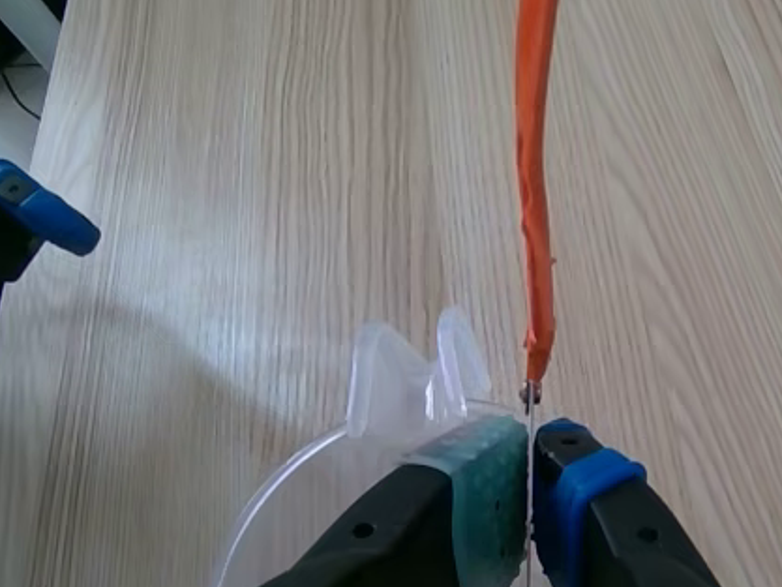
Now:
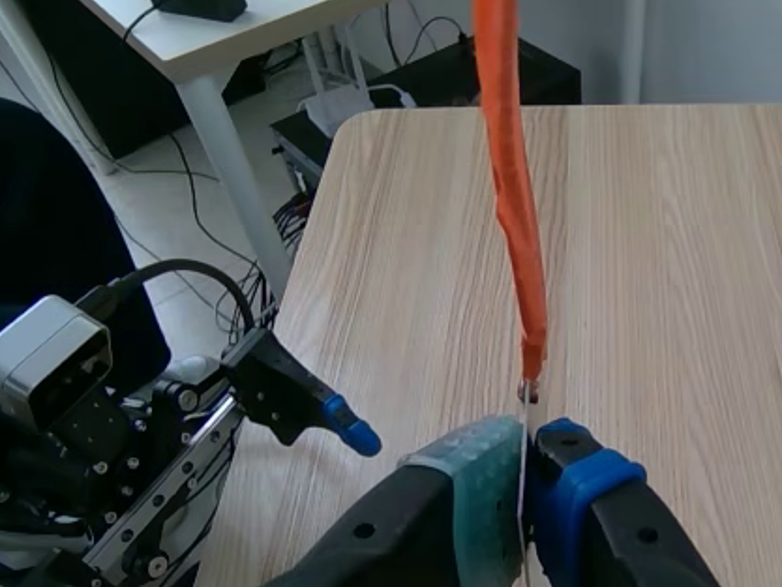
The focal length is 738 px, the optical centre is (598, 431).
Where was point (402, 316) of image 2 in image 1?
[201, 103]
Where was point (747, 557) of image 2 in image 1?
[714, 311]
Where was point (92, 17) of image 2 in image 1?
out of view
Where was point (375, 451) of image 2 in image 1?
[87, 236]
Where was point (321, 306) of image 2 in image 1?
[92, 115]
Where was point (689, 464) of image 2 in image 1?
[614, 205]
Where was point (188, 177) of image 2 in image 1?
hidden
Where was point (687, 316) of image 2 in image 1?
[586, 18]
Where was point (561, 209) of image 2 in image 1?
out of view
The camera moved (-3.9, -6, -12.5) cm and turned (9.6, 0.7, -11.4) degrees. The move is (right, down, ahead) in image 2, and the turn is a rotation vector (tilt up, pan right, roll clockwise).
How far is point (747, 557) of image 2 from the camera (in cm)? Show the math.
Same point in image 1: (714, 311)
Lens distortion: small
Corrected for the turn = (714, 311) rotated by (-9.6, -0.7, 11.4) degrees = (713, 459)
Parallax in y = 459 - 557 = -98 px
Pixels from centre = 459 - 431 = 28 px
Depth = (focal length * move down - pixels from centre * move ahead) / parallax = (738 * (-6) - 28 * (-12.5)) / (-98) = (-4428 - (-350)) / (-98) = -4078 / (-98) = 41.6 cm
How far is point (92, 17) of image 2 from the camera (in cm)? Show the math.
Same point in image 1: out of view, so can't triangulate
Depth by eye ~ 170.2 cm
